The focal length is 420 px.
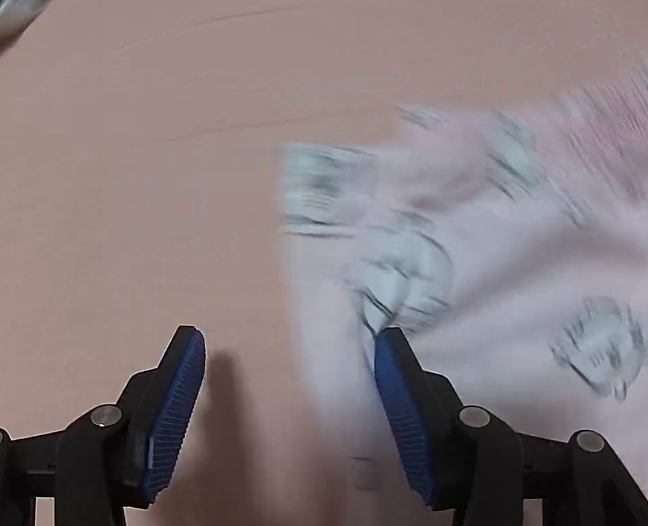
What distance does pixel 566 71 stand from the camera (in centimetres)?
18.9

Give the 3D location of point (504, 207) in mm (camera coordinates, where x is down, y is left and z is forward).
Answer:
(-21, -73, 156)

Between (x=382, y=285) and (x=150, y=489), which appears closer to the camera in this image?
(x=150, y=489)

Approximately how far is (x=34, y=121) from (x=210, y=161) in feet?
0.454

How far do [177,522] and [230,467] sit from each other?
28mm

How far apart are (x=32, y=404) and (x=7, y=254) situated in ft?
0.261

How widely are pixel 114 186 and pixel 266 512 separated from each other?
5.99 inches

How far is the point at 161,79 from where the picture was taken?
20.3cm

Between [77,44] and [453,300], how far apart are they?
0.983ft

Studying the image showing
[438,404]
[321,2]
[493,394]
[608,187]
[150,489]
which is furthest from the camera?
[321,2]

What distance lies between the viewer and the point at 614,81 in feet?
0.611

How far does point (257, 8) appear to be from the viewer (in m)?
0.228

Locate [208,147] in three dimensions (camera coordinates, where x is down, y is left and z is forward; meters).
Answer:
(-0.052, 0.052, 0.178)

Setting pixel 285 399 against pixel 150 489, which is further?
pixel 285 399

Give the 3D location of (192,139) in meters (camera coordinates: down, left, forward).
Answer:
(-0.057, 0.061, 0.181)

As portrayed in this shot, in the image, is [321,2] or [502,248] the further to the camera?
[321,2]

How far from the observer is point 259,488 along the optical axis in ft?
0.390

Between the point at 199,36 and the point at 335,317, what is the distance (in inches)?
7.52

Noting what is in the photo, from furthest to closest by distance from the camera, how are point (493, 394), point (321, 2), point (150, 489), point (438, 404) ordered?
1. point (321, 2)
2. point (493, 394)
3. point (438, 404)
4. point (150, 489)

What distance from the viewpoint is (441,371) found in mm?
131

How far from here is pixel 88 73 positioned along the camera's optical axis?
0.708ft

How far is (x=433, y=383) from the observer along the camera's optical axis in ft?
0.309

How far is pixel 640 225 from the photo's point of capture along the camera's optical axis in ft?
0.484
